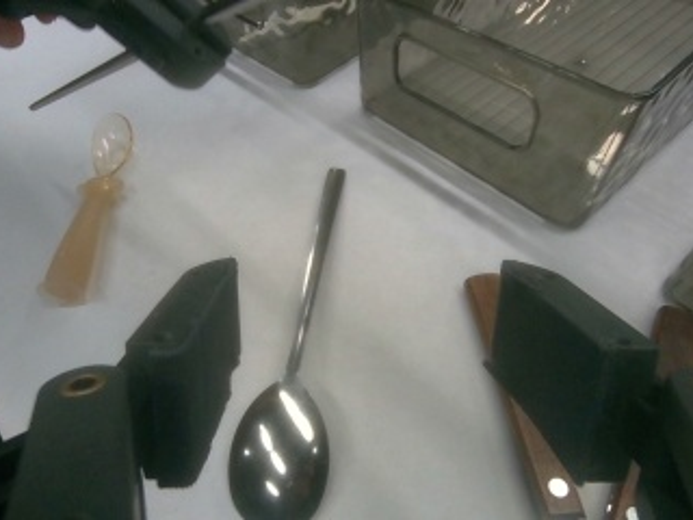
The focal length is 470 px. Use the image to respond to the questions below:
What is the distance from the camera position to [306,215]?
0.250m

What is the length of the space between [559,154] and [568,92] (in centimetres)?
2.9

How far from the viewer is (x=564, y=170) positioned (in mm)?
210

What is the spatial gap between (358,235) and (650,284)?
13.4cm

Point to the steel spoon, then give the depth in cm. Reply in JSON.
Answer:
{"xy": [282, 432], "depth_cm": 16.9}

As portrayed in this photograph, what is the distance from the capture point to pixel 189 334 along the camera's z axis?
7.0 cm

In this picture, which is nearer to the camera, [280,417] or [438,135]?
[280,417]

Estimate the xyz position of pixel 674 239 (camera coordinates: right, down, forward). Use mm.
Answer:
(155, -10, 229)

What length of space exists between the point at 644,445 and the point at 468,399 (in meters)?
0.122

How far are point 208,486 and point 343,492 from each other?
50 millimetres

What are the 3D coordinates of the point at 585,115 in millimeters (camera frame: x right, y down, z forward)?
(93, -56, 187)

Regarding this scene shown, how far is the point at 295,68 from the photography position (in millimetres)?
308

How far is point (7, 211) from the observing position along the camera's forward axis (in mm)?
262

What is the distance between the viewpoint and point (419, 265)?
8.93 inches

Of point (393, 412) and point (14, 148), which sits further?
point (14, 148)

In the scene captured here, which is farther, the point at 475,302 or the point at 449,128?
the point at 449,128

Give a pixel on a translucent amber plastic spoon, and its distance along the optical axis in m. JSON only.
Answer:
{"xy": [87, 232], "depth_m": 0.236}

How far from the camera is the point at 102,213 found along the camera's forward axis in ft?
0.828

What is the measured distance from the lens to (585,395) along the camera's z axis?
73 mm
